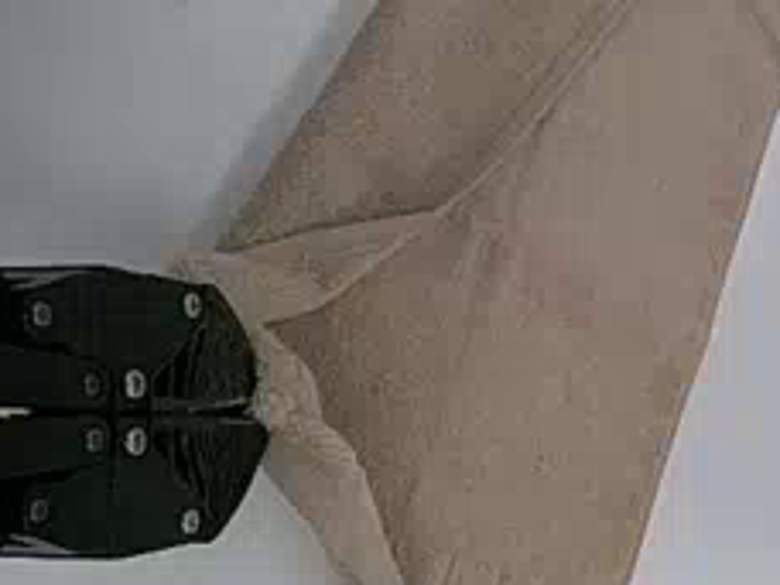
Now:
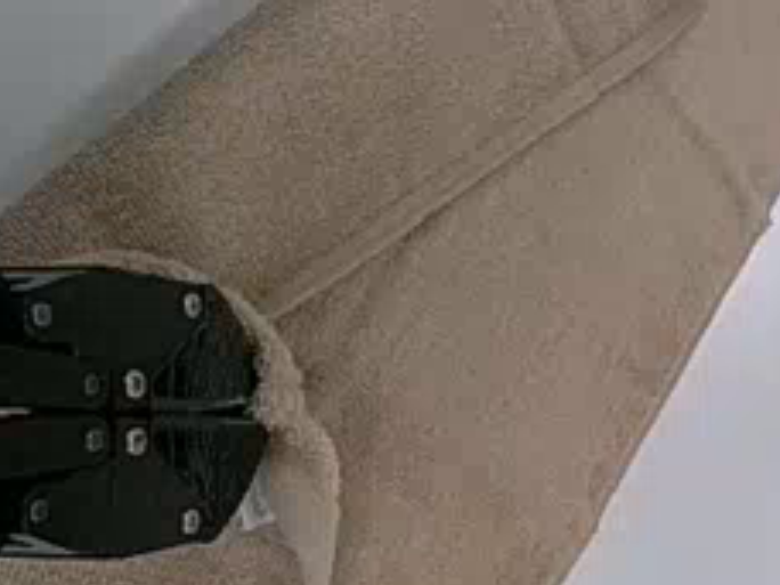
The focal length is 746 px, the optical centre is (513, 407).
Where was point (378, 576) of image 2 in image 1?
[564, 397]
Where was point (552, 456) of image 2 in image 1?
[667, 284]
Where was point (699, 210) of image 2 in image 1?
[742, 55]
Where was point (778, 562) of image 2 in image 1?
out of view
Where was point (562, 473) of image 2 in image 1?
[677, 297]
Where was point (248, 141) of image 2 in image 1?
[417, 64]
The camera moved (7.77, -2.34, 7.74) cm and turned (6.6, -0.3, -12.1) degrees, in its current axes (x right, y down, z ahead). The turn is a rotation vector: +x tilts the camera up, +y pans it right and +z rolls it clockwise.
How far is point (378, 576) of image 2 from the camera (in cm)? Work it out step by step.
In image 1: (564, 397)
Lens distortion: small
With the camera's turn undone = (564, 397) rotated by (-6.6, 0.3, 12.1) degrees = (560, 494)
Shift in x = 560 − 378 = 182 px
Pixels from centre = 560 − 513 = 47 px
Depth = (focal length × move right − pixels from centre × move ahead) ÷ shift = (746 × 7.77 − 47 × 7.74) ÷ 182 = (5796.42 − 363.78) ÷ 182 = 5432.64 ÷ 182 = 29.8 cm
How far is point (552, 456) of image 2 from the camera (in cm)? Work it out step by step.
In image 1: (667, 284)
Lens distortion: small
With the camera's turn undone = (667, 284) rotated by (-6.6, 0.3, 12.1) degrees = (683, 405)
Shift in x = 683 − 552 = 131 px
Pixels from centre = 683 − 513 = 170 px
Depth = (focal length × move right − pixels from centre × move ahead) ÷ shift = (746 × 7.77 − 170 × 7.74) ÷ 131 = (5796.42 − 1315.8) ÷ 131 = 4480.62 ÷ 131 = 34.2 cm
